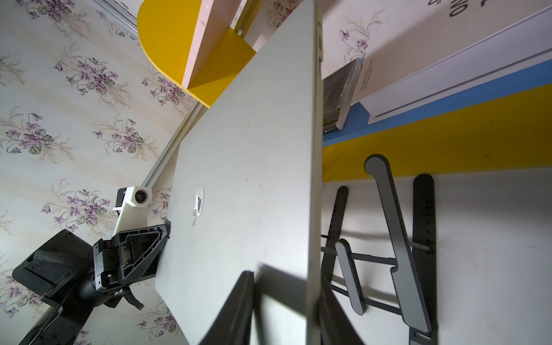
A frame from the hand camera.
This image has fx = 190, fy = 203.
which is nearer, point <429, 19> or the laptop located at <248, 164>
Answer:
laptop located at <248, 164>
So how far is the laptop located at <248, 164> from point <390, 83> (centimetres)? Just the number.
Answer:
21.3
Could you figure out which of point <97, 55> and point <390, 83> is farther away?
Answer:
point <97, 55>
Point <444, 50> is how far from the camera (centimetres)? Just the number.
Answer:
19.4
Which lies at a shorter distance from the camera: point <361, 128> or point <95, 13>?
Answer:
point <361, 128>
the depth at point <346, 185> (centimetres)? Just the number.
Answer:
46.7
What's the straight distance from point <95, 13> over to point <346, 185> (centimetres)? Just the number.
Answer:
93.3
